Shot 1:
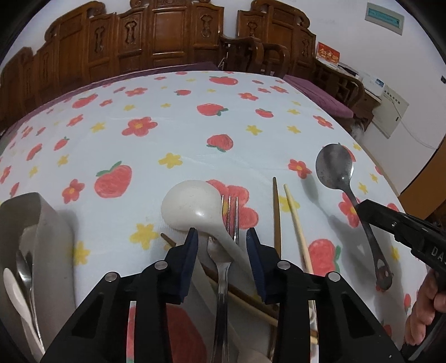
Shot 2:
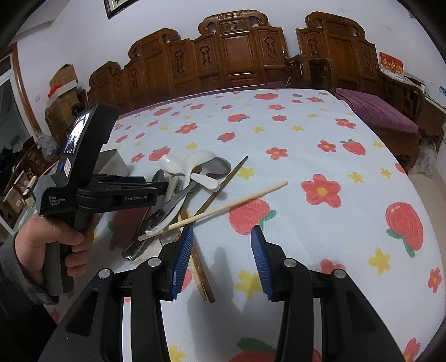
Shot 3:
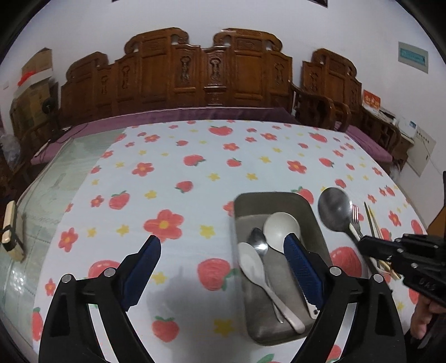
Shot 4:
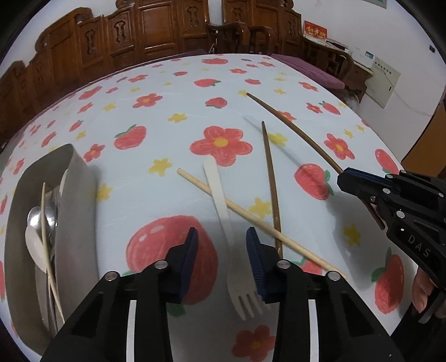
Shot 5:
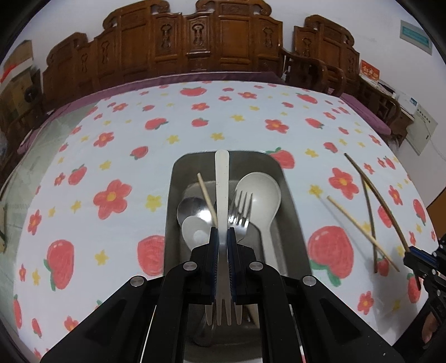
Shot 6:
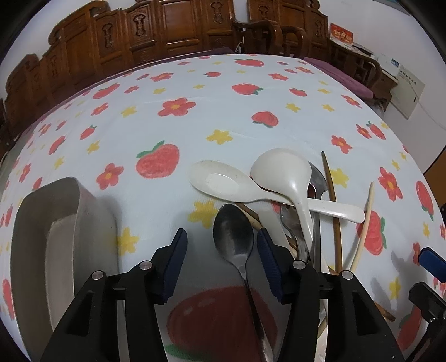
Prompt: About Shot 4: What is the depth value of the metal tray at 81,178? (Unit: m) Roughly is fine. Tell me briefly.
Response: Somewhere near 0.12 metres.

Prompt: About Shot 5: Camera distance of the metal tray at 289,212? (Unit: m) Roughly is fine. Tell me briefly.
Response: 0.17 metres.

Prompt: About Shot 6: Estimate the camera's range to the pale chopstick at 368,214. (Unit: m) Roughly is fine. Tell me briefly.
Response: Estimated at 0.13 metres.

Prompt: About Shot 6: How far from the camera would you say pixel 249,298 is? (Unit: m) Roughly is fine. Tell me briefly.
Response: Maybe 0.10 metres.

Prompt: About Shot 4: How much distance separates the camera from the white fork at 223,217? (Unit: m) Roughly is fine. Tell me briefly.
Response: Approximately 0.15 metres.

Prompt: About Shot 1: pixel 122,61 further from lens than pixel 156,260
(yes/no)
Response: yes

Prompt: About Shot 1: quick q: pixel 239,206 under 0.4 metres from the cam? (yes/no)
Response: yes

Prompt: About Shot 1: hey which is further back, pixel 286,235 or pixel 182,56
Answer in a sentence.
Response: I think pixel 182,56.

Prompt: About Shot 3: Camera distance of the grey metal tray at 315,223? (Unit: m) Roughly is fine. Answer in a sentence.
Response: The camera is 0.22 metres from the grey metal tray at 315,223.

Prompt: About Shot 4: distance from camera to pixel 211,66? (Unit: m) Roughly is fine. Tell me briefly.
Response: Maybe 0.37 metres.

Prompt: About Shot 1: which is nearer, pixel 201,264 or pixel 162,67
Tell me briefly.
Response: Pixel 201,264.

